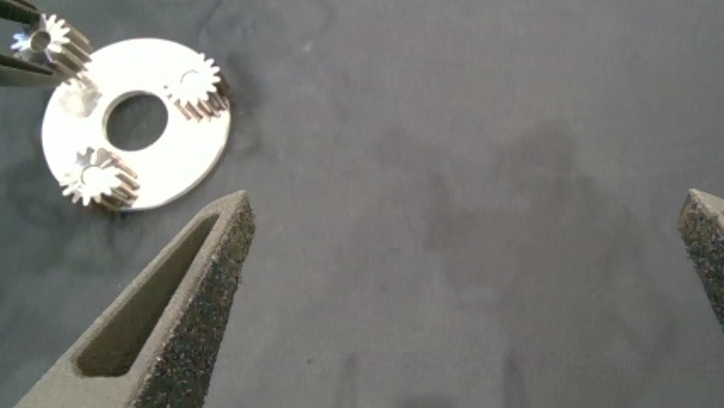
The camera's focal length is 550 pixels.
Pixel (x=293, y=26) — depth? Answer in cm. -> 45.9 cm.
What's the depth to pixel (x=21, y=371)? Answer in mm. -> 391 mm.
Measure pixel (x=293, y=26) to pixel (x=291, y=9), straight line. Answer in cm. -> 1.6 cm.
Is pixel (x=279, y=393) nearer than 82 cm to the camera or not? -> Yes.
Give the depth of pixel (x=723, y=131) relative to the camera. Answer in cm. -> 39.2 cm.
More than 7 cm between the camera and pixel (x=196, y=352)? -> Yes.
